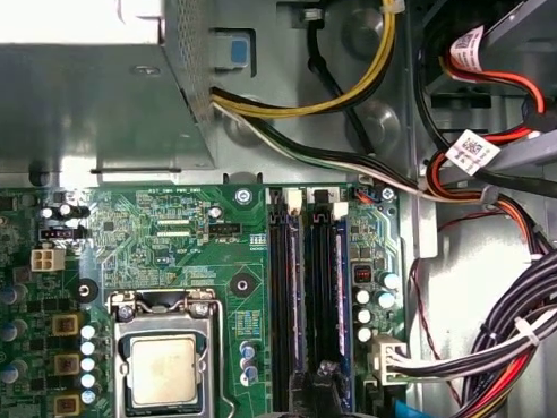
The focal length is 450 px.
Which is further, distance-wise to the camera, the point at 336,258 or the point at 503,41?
the point at 336,258

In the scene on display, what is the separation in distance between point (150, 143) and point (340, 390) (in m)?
0.136

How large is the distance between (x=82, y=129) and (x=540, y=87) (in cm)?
21.8

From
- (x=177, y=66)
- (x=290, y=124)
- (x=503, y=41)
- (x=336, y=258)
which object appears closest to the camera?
(x=177, y=66)

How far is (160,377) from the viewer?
8.15 inches

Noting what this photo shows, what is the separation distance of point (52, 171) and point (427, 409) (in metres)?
0.226

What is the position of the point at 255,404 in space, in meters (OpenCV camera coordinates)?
(-0.011, 0.095, 0.215)

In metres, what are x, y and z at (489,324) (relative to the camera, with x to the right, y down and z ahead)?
(0.088, 0.048, 0.184)

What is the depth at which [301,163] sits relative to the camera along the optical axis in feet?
0.766

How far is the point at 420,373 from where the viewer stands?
0.186 metres

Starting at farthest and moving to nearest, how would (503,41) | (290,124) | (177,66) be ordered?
(290,124) > (503,41) > (177,66)

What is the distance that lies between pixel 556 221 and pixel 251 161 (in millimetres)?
143

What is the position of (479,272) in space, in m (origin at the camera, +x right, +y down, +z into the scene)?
(0.111, 0.035, 0.244)

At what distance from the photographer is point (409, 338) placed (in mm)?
228

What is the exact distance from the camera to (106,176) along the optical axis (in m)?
0.221

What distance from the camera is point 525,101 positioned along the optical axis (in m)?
0.166

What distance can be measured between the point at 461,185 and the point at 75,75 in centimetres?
17.8

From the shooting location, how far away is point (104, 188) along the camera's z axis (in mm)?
217

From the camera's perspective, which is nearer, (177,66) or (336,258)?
(177,66)

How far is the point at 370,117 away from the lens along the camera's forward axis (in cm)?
24.1

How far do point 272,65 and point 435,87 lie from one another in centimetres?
8.5

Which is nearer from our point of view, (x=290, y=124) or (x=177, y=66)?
(x=177, y=66)

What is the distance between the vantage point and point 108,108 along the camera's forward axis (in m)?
0.120
